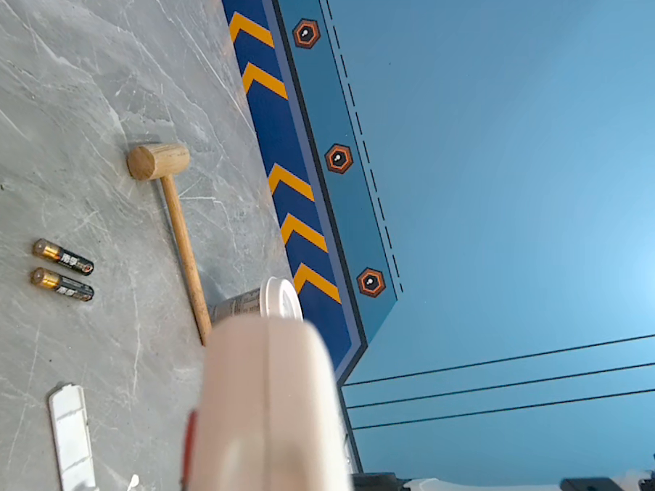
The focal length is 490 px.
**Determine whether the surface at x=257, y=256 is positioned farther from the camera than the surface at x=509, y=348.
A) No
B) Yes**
A)

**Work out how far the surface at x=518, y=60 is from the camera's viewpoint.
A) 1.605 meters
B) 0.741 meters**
B)

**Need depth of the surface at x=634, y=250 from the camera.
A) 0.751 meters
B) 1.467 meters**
A)

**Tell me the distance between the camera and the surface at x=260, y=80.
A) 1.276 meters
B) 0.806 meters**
B)

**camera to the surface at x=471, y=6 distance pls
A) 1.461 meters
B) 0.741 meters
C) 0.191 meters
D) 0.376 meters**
B)

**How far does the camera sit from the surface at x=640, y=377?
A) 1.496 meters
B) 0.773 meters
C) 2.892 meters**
B)

